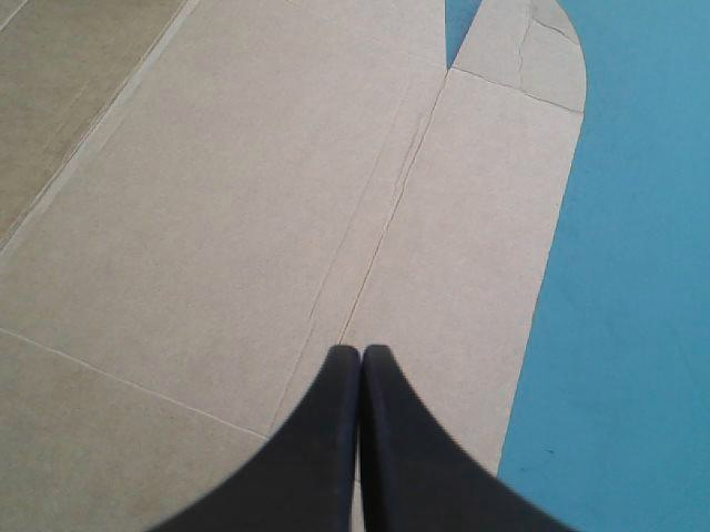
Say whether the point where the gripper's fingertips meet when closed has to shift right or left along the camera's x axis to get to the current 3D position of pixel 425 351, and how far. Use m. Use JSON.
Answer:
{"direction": "right", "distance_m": 0.038}

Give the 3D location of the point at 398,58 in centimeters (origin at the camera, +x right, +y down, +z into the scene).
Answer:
(3.2, -12.9, 38.8)

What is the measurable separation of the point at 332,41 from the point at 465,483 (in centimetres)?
36.1

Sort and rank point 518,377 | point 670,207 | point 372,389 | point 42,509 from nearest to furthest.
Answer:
1. point 372,389
2. point 42,509
3. point 518,377
4. point 670,207

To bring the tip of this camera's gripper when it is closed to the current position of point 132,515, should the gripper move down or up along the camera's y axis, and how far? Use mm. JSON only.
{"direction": "down", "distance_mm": 95}

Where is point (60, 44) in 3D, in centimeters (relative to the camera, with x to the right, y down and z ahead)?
(-18.9, -12.6, 35.7)

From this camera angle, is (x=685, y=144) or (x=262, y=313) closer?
(x=262, y=313)

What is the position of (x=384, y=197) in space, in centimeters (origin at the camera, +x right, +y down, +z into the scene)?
(1.9, -2.7, 34.1)

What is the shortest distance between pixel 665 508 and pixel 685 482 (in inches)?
0.74

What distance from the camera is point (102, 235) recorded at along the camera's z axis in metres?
0.31

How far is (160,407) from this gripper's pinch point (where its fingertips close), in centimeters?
18.9

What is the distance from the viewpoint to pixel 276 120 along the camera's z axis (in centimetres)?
35.4

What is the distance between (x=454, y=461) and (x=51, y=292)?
0.911 ft

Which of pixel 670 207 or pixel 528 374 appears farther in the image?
pixel 670 207

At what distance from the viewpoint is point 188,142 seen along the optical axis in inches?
13.36

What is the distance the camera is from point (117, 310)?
293mm

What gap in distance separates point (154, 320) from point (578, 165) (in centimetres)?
28.3

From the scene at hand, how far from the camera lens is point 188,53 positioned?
367 mm

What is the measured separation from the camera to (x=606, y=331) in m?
0.32

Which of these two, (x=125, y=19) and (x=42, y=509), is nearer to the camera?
(x=42, y=509)

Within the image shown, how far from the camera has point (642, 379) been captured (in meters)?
0.31

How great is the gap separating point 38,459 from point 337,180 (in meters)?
0.21

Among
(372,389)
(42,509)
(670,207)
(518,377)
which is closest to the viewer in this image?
(372,389)

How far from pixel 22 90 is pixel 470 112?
286 mm

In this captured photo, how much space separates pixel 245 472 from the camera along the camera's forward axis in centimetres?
7.2

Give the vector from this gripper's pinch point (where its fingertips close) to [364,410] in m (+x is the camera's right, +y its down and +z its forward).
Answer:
(0.001, -0.002, -0.024)

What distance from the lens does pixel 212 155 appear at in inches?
13.30
